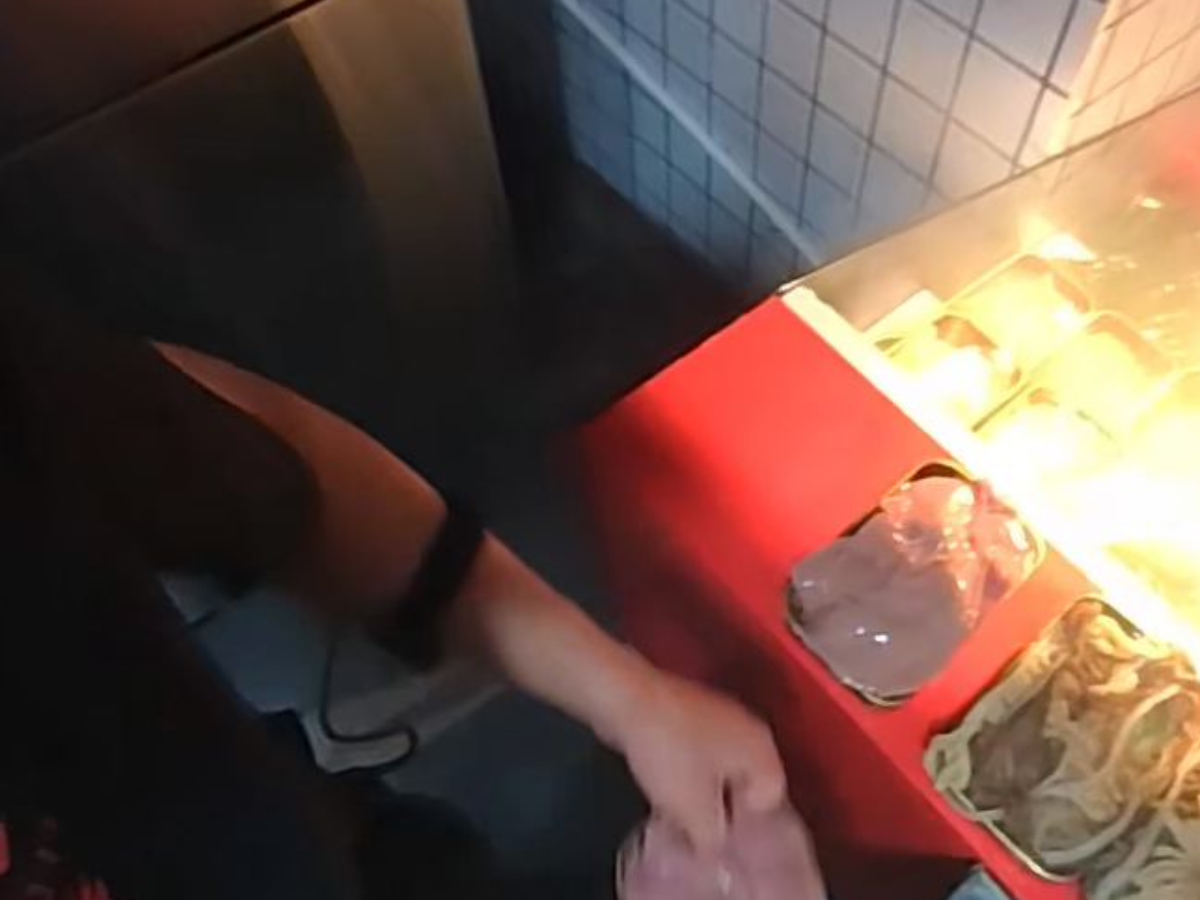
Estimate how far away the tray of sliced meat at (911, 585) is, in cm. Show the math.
Endpoints: (821, 663), (992, 492)
Actual span ≈ 16.5 cm
Apparent span = √((992 − 821)² + (663 − 492)²) = 242 px
Focal length ≈ 1050 px
Depth = focal length × actual span ÷ apparent span = 1050 × 16.5 ÷ 242 = 71.6 cm
